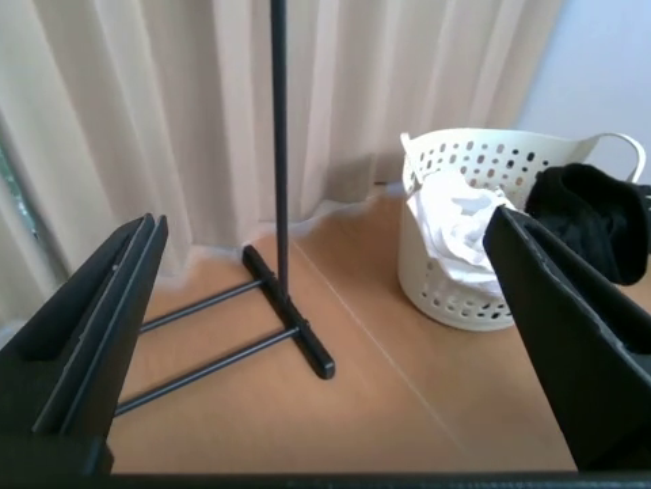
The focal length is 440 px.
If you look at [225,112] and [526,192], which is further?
[526,192]

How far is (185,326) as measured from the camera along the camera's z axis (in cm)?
99.6

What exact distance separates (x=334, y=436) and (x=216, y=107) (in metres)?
0.67

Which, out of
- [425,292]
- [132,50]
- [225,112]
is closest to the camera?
[132,50]

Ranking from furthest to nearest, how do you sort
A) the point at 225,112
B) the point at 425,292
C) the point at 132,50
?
the point at 425,292, the point at 225,112, the point at 132,50

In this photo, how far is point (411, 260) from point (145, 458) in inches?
26.11

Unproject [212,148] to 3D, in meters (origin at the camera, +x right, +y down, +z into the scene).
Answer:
(-0.242, -0.205, 0.931)

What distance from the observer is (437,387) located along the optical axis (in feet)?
3.04

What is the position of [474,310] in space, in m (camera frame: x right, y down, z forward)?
(0.311, 0.138, 0.961)

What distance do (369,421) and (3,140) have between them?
0.81 metres

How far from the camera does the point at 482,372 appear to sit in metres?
0.96

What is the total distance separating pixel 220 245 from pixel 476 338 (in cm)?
65.3

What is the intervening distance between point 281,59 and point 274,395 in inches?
24.58

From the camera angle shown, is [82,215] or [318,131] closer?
[82,215]

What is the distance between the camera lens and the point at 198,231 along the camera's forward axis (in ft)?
3.63

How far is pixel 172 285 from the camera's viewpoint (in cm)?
108.0

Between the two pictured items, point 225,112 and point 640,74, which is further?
point 640,74

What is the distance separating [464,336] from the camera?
1.03 m

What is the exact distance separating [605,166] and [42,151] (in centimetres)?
137.8

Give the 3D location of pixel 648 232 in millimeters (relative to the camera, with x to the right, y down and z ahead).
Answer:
(546, -20, 789)

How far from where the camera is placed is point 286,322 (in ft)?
3.30

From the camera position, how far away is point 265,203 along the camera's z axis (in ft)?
3.79

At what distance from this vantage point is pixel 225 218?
1061 mm
